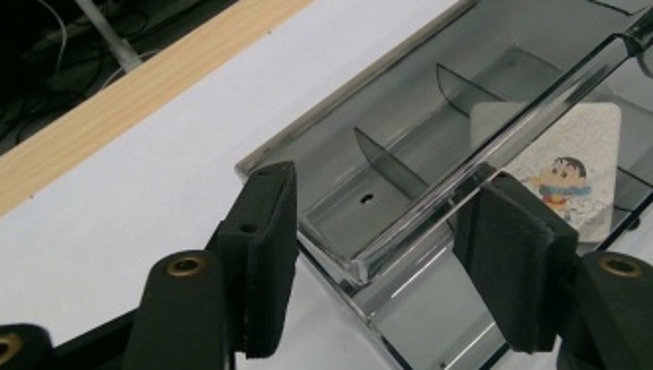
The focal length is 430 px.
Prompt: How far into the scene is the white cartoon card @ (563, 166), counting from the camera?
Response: 171 millimeters.

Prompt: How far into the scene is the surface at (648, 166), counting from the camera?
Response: 194 millimeters.

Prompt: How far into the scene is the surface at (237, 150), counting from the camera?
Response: 268 millimeters.

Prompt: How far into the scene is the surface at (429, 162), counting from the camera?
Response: 225 millimeters.

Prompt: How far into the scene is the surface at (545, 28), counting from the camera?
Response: 231 millimeters.

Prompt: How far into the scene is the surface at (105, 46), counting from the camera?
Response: 1664 millimeters.

